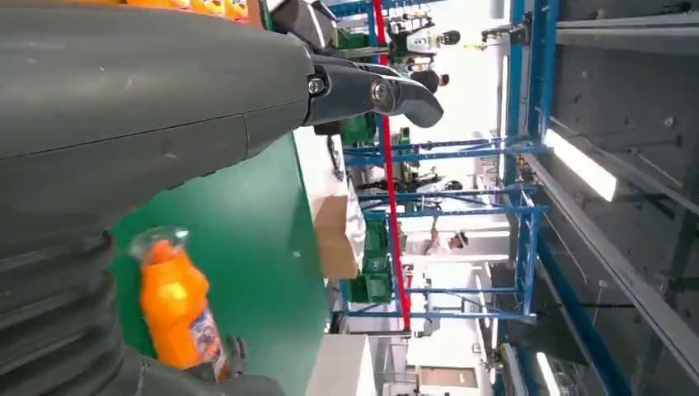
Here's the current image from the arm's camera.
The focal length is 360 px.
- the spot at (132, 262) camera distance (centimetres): 42
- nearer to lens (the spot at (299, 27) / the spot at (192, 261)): spot at (192, 261)
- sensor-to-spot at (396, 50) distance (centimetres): 252
